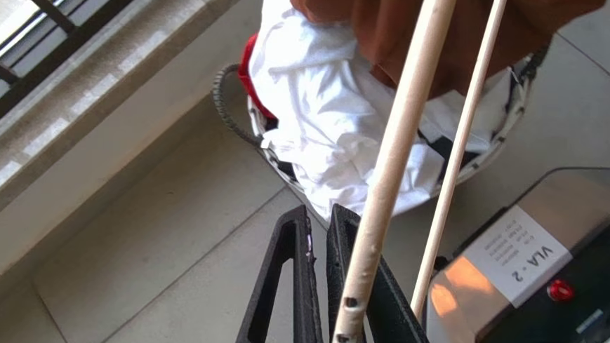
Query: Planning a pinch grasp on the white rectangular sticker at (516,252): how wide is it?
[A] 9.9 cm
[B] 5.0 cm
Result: [A] 9.9 cm
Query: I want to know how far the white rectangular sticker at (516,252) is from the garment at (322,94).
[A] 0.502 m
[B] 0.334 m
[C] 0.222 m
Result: [B] 0.334 m
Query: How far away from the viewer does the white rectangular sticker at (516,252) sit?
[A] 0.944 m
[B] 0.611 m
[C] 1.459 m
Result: [B] 0.611 m
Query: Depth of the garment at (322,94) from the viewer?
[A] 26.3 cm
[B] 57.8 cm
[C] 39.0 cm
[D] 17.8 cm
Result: [B] 57.8 cm
